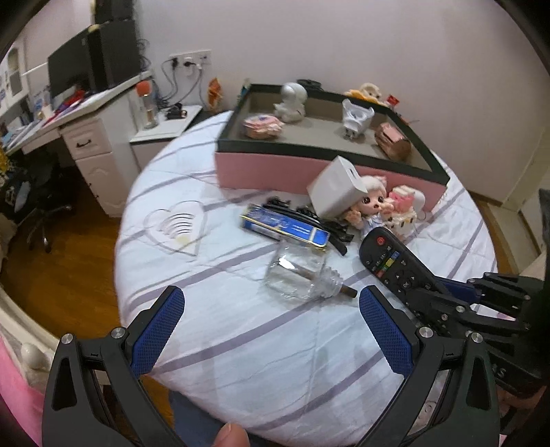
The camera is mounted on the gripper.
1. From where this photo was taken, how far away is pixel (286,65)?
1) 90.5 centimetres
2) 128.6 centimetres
1)
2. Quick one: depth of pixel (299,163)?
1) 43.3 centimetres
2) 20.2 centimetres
2)
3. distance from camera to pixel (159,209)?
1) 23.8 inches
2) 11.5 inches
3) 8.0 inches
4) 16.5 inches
3)
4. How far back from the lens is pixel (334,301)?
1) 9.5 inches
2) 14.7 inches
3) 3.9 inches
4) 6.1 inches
4)
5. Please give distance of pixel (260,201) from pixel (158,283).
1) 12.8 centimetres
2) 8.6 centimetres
1)
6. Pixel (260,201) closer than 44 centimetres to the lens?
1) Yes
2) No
1)
